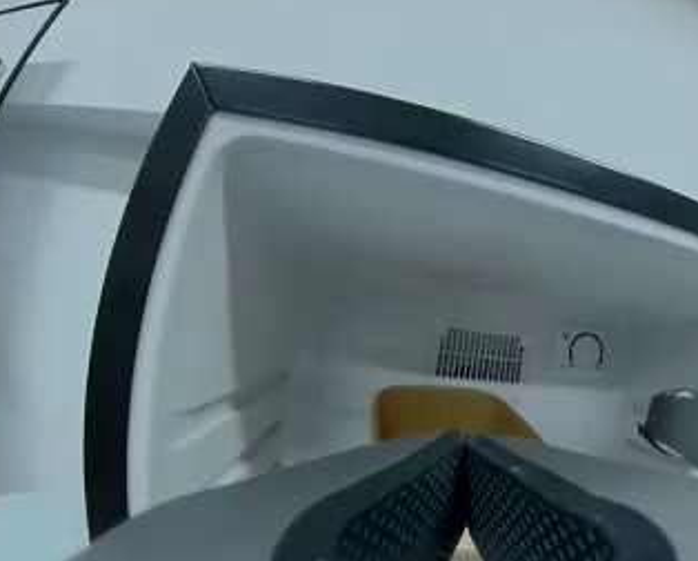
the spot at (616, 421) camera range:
0.274 metres
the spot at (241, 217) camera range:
0.154 metres
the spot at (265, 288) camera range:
0.205 metres
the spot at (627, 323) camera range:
0.285 metres
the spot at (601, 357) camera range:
0.291 metres
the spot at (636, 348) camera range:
0.269 metres
